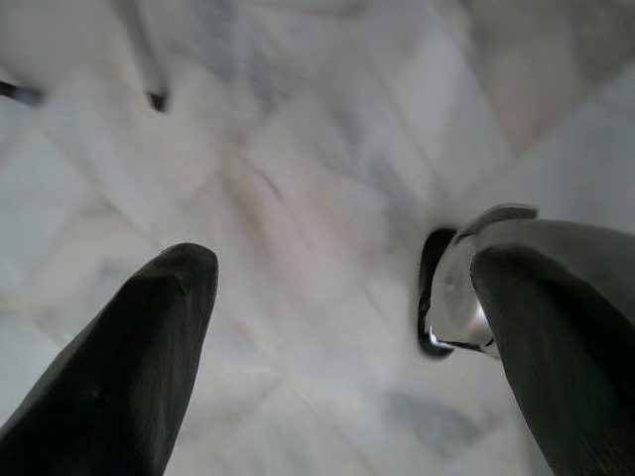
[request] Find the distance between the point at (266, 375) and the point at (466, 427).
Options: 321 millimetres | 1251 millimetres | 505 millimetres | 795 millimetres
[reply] 321 millimetres
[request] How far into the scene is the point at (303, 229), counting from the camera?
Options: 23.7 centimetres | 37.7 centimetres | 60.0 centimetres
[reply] 60.0 centimetres
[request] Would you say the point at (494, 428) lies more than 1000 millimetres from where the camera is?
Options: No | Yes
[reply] No
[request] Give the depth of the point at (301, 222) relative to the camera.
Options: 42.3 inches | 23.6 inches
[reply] 23.6 inches
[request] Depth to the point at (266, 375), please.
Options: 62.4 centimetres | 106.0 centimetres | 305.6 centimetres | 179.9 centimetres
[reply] 62.4 centimetres
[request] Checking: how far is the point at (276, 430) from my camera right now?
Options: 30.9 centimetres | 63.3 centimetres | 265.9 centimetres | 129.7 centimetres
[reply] 63.3 centimetres
